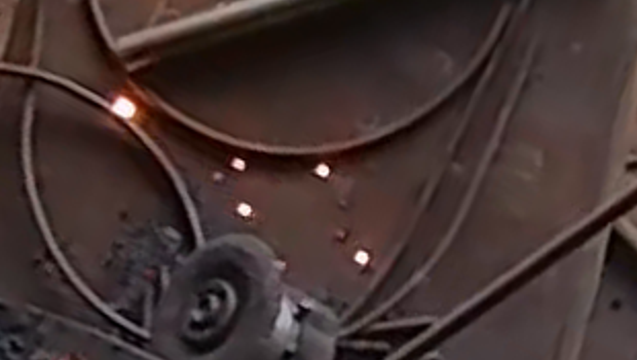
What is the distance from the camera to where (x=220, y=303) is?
0.670 metres

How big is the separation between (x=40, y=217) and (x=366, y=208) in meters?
0.171

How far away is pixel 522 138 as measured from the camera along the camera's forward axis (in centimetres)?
74.8

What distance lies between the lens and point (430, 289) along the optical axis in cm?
74.4

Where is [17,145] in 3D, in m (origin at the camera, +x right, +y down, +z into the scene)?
(-0.156, -0.018, 0.798)

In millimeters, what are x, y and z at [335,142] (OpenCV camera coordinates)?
(9, -19, 770)

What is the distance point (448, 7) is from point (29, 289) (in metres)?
0.260

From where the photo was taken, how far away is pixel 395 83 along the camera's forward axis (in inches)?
30.27

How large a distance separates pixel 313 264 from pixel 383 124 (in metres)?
0.081

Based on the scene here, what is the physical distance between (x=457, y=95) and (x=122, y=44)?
0.178 m

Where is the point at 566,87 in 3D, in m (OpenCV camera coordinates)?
(0.126, -0.047, 0.746)

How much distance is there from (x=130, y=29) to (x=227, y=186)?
98 millimetres

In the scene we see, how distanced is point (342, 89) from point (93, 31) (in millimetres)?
135

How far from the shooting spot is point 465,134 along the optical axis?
0.759 m

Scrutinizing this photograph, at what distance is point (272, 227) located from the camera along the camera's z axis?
76.3 centimetres

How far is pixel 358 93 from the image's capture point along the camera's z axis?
771 mm

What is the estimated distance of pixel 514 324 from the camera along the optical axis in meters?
0.736

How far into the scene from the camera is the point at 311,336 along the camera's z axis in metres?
0.686
